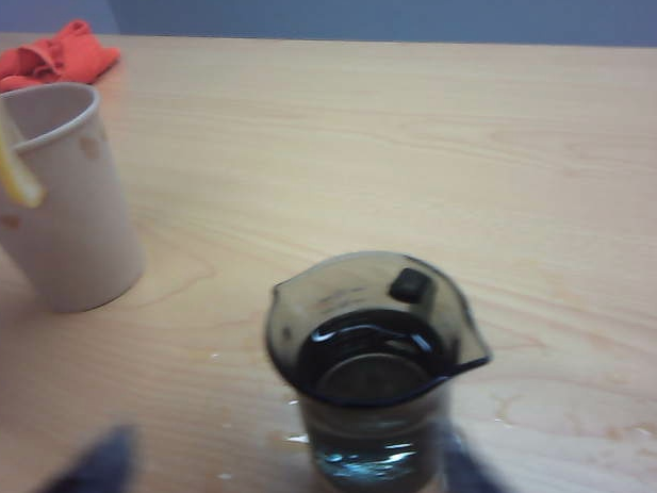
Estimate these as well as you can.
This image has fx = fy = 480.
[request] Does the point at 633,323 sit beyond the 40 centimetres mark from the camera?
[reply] No
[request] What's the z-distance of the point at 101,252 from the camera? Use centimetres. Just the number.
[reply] 23.5
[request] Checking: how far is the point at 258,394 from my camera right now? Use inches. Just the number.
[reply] 7.8
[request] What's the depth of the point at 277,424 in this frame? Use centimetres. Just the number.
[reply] 18.6
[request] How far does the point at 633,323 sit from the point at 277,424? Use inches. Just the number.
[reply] 6.0
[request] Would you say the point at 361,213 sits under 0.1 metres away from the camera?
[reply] No
